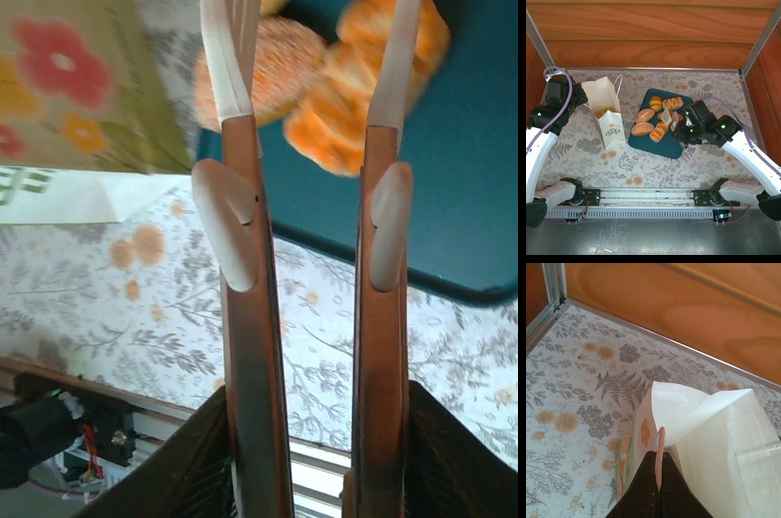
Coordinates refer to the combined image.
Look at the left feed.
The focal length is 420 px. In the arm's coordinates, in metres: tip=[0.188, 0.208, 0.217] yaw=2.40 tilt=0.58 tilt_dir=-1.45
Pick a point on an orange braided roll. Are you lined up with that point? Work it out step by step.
Orange braided roll: pixel (336, 119)
Spot straight below the gripper: (318, 403)
Error right in the picture ≈ -0.061 m (measured in the arm's xy plane; from this camera angle, the point appears right of the landing spot)
Error up in the picture ≈ 0.100 m
Picture right, in the arm's axes = (cos(yaw), sin(yaw)) = (cos(2.40), sin(2.40)) = (-0.737, 0.675)
Picture up, in the arm's axes = (-sin(yaw), cos(yaw)) = (-0.675, -0.737)
Move = error right × picture right + error up × picture up = -0.061 × (-0.737, 0.675) + 0.100 × (-0.675, -0.737) = (-0.023, -0.115) m
Goal = tip + move = (0.188, 0.208) + (-0.023, -0.115) = (0.165, 0.093) m
Distance to move = √((-0.023)² + (-0.115)²) = 0.117 m
Lined up (within 0.02 m)? 0.117 ≥ 0.02, so no
